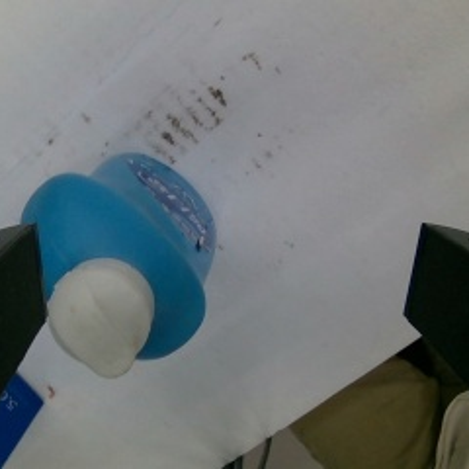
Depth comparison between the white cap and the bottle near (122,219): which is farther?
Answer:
The bottle
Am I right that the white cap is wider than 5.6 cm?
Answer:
No
